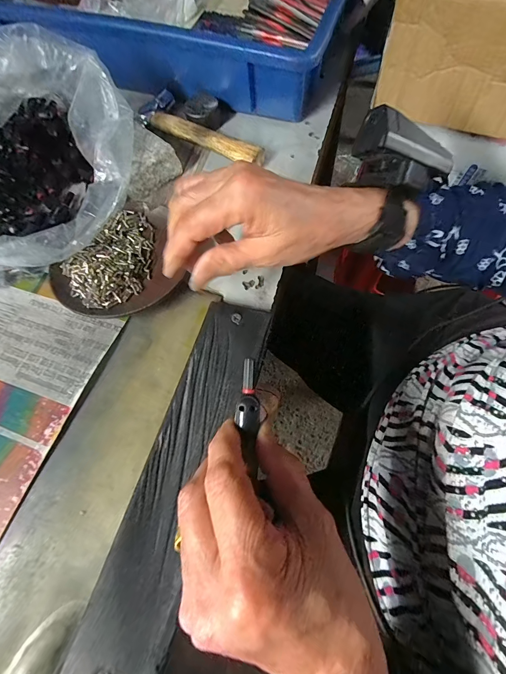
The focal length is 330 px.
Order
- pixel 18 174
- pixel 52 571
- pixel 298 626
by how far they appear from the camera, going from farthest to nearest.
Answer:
1. pixel 18 174
2. pixel 52 571
3. pixel 298 626

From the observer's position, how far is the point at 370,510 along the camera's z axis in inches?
12.02

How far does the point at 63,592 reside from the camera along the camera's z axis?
0.208 m

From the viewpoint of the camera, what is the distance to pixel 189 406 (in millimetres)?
232

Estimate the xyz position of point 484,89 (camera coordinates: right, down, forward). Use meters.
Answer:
(0.238, -0.255, 0.303)

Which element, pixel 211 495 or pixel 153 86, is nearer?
pixel 211 495

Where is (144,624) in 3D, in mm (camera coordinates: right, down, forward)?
(-57, 151, 192)

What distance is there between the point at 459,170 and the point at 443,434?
375 millimetres

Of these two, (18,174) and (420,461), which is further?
(18,174)

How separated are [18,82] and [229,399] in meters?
0.322

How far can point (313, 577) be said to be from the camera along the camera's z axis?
14.2 centimetres

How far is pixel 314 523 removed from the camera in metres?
0.160

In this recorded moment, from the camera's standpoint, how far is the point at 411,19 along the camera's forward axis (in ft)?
0.964

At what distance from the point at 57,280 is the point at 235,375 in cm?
16.8

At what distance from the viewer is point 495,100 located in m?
0.305

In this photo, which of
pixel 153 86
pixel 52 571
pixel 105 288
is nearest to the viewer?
pixel 52 571

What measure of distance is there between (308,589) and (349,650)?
32 mm

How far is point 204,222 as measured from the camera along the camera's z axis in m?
0.190

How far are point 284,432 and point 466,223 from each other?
2.313ft

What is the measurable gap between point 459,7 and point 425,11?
30 mm

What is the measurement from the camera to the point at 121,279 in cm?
26.6

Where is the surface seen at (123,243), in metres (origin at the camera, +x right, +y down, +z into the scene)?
(-0.111, -0.083, 0.285)

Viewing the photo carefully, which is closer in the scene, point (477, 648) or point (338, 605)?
point (338, 605)
